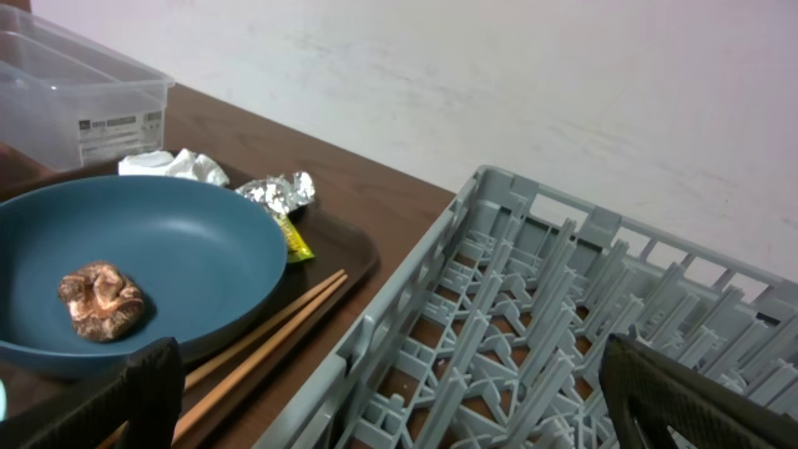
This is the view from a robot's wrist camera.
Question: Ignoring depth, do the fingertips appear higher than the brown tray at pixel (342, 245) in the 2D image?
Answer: no

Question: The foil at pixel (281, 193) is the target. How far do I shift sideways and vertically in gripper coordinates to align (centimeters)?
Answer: left 12.5 cm / down 8.2 cm

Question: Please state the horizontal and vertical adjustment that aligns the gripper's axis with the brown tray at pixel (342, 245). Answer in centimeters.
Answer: left 5.8 cm / down 12.9 cm

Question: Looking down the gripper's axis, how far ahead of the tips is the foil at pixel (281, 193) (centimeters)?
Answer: ~33.8 cm

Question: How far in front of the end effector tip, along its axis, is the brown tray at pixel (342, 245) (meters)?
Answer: ~0.309 m

